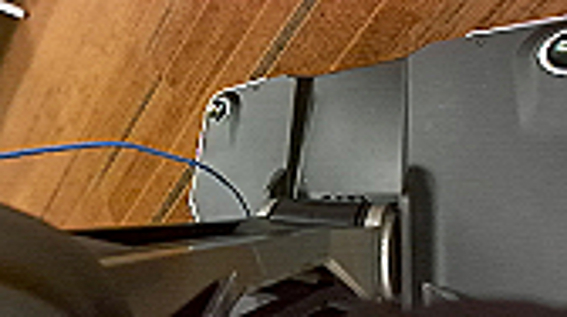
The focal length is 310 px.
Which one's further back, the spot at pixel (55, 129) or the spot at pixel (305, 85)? The spot at pixel (55, 129)
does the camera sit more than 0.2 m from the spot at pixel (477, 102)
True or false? True
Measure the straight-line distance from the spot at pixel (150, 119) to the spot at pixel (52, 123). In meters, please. 0.84 m
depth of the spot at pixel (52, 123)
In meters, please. 1.67 m
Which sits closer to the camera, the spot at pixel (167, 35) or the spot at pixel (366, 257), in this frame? The spot at pixel (366, 257)
